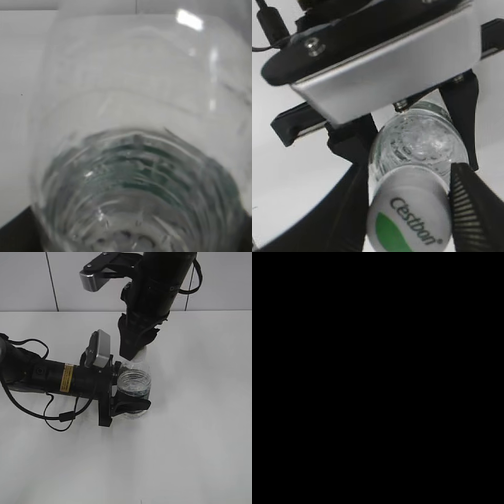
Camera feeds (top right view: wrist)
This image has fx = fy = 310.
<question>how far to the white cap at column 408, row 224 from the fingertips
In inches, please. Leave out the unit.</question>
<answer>0.7</answer>
